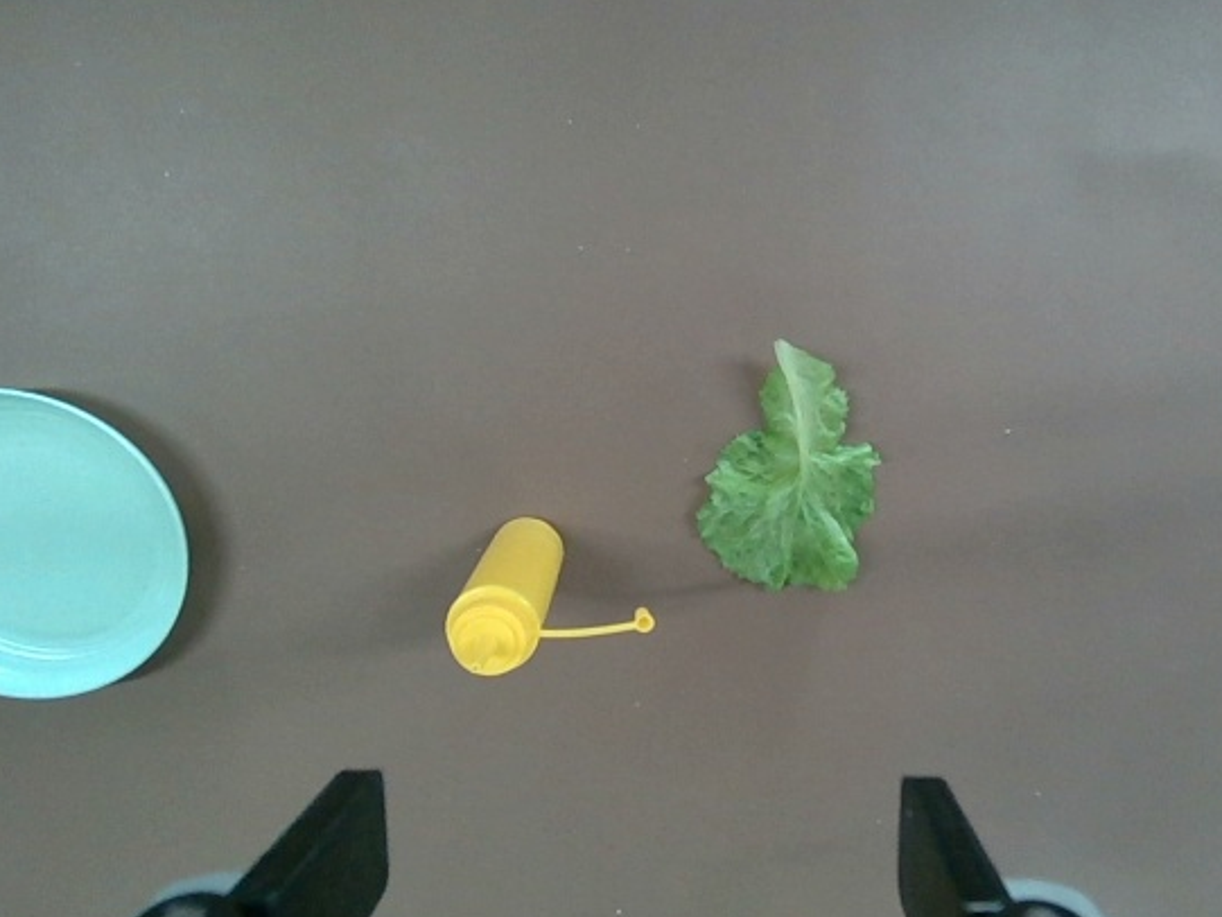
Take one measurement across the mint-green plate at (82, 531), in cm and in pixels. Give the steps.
True size ≈ 18.2 cm
Edges: (83, 412), (83, 692)
Size in the image = 692 - 412 = 280 px
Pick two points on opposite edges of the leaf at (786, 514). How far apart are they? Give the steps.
True size ≈ 13.6 cm
Edges: (754, 580), (846, 396)
Size in the image = √((846 - 754)² + (580 - 396)²) = 206 px
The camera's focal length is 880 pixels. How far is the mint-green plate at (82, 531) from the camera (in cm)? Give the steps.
Distance = focal length × true size / size in the image = 880 × 18.2 / 280 = 57.2 cm
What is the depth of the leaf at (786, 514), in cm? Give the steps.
Distance = focal length × true size / size in the image = 880 × 13.6 / 206 = 58.1 cm
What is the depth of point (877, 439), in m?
0.583
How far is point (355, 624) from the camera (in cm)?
58.3
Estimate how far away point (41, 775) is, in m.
0.591
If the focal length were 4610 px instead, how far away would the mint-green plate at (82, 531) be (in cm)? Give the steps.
Distance = focal length × true size / size in the image = 4610 × 18.2 / 280 = 299.6 cm
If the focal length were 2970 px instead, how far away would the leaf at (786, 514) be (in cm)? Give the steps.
Distance = focal length × true size / size in the image = 2970 × 13.6 / 206 = 196.1 cm
